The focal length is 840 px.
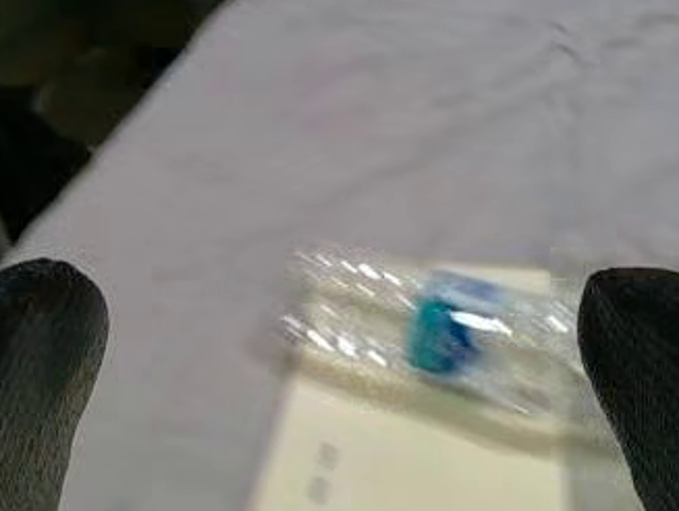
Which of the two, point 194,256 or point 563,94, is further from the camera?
point 563,94

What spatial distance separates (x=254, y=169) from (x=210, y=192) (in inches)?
1.58

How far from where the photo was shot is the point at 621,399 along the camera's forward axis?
9.8cm

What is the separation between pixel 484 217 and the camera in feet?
1.827

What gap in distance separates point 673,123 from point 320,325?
312 millimetres

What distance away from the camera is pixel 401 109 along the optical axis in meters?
0.684

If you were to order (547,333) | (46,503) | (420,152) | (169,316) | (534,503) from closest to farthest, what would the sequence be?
(46,503) → (534,503) → (547,333) → (169,316) → (420,152)

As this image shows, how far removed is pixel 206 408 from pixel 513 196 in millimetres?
253

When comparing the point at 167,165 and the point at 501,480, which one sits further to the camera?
the point at 167,165

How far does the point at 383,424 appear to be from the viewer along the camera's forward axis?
0.429m

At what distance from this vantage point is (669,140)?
60.2 centimetres

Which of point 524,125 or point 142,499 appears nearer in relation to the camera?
point 142,499

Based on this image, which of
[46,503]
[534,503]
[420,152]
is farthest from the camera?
[420,152]

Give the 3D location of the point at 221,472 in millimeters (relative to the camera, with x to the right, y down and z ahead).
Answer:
(-60, 108, 419)

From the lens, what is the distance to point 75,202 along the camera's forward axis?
654 mm

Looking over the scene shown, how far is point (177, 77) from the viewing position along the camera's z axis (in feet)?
2.662

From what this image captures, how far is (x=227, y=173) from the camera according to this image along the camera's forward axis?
2.115 ft

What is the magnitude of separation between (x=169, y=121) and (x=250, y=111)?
0.246 ft

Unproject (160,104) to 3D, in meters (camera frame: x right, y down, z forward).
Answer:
(-0.167, -0.139, 0.770)

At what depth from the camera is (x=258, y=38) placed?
2.806ft

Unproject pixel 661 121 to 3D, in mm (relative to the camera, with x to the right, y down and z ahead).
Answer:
(231, -97, 622)

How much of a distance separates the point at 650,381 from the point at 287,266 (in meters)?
0.455

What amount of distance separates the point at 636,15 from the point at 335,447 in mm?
533
